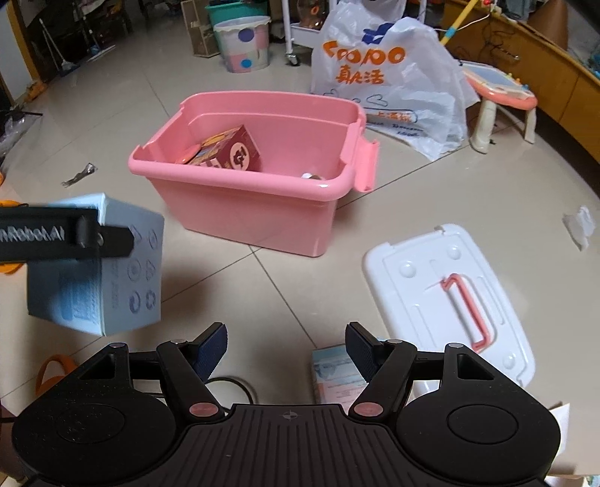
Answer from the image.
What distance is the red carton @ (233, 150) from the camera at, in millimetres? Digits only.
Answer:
364
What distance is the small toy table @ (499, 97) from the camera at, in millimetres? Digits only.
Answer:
409
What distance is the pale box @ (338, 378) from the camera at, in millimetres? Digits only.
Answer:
238
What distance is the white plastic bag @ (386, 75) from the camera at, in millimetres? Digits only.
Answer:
436
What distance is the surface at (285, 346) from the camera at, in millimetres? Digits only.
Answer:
329
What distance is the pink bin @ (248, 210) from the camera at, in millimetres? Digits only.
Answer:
320
